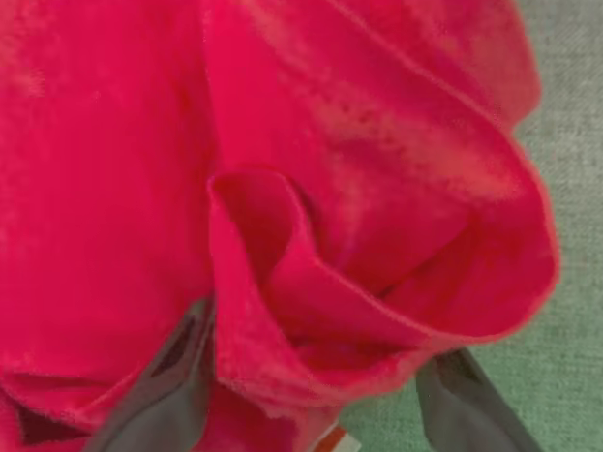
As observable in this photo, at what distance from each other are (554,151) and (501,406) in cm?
5.1

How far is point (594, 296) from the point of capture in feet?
0.313

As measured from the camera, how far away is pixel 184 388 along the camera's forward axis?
79 mm

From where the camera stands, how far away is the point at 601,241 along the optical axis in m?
0.094

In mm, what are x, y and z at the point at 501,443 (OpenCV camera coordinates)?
(30, 32, 69)

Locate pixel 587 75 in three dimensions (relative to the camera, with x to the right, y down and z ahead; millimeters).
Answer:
(56, -30, 92)

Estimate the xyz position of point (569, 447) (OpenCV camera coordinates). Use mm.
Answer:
(57, 47, 100)

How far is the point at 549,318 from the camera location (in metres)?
0.098

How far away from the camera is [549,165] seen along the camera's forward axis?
0.095 meters

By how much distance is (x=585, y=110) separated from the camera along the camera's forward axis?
93 mm

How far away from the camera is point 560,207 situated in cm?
9.5

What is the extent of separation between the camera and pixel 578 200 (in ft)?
0.310

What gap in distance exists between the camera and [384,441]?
109 mm
